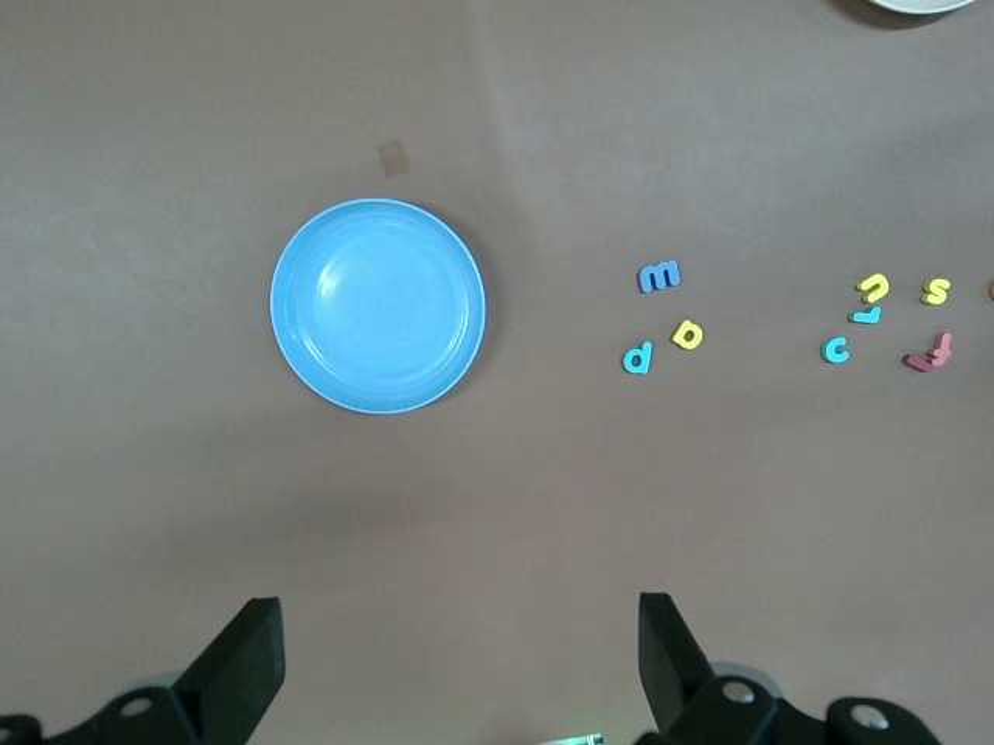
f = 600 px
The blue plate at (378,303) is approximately 196 millimetres in width.
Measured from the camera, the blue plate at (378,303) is 567 millimetres away.
